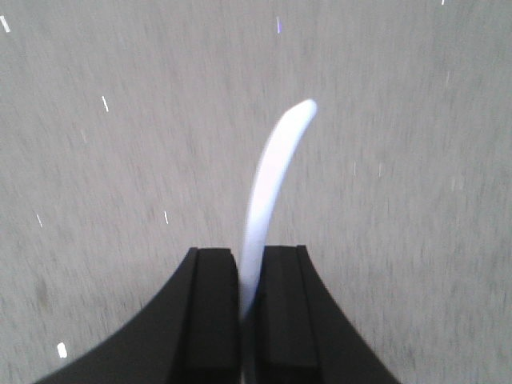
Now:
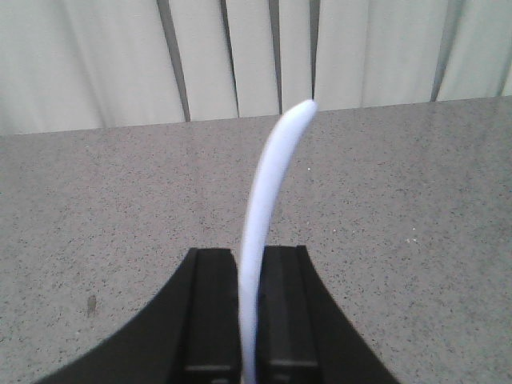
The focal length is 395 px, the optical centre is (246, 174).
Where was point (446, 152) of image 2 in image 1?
[494, 40]
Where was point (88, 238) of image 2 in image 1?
[26, 191]
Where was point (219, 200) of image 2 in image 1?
[194, 127]
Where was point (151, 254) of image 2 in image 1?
[111, 213]
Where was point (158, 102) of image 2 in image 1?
out of view
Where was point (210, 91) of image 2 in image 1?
out of view
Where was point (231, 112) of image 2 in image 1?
out of view
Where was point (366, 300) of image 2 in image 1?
[386, 273]
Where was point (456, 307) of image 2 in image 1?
[499, 281]
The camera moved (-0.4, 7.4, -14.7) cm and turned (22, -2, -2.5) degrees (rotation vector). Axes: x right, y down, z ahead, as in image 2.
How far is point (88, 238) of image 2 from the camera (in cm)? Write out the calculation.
Match in image 1: (26, 191)
Lens distortion: small
Without the rotation = (26, 191) rotated by (-22, 2, 2.5) degrees = (21, 341)
Parallax in y = 341 - 238 = 103 px
Pixels from centre = 341 - 174 = 167 px
Depth = (focal length * move down - pixels from centre * move ahead) / parallax = (395 * 7.4 - 167 * (-14.7)) / 103 = (2923 - (-2454.9)) / 103 = 5377.9 / 103 = 52.2 cm
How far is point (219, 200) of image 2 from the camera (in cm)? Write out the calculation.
Match in image 1: (194, 127)
Lens distortion: small
Without the rotation = (194, 127) rotated by (-22, 2, 2.5) degrees = (206, 279)
Parallax in y = 279 - 200 = 79 px
Pixels from centre = 279 - 174 = 105 px
Depth = (focal length * move down - pixels from centre * move ahead) / parallax = (395 * 7.4 - 105 * (-14.7)) / 79 = (2923 - (-1543.5)) / 79 = 4466.5 / 79 = 56.5 cm
